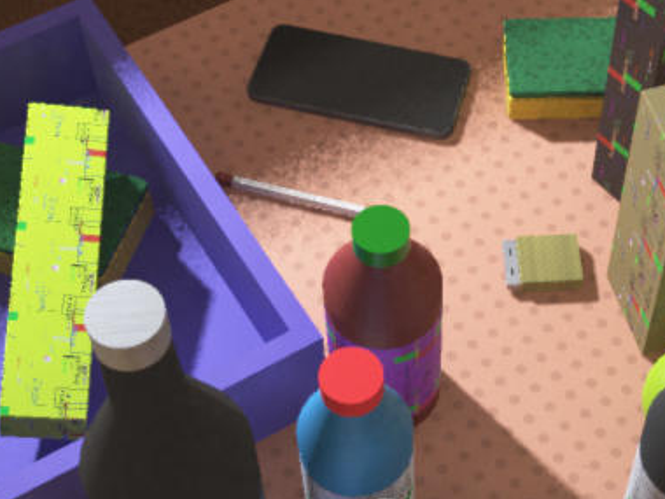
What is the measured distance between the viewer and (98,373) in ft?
2.952

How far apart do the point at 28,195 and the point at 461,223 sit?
26.7 cm

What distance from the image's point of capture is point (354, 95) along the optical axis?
3.302 feet

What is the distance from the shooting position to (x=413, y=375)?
2.698 feet

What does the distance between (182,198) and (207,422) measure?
321 millimetres

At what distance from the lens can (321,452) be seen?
2.364 ft

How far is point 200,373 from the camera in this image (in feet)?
2.941

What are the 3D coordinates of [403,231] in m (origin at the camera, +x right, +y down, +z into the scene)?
(0.036, -0.009, 0.755)

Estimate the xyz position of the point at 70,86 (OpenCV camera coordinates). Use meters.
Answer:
(-0.172, -0.107, 1.009)

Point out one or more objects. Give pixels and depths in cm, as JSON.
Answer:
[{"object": "phone", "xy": [361, 81], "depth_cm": 101.3}, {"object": "plug", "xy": [543, 263], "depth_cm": 91.9}, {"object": "bottle", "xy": [352, 443], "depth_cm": 71.1}]

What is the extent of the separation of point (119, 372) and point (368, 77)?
0.478 meters

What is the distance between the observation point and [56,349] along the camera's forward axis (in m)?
0.838

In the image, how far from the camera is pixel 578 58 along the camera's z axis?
0.990 m

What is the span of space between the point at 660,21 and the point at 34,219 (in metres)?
0.367

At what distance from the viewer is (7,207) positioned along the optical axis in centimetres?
93.2
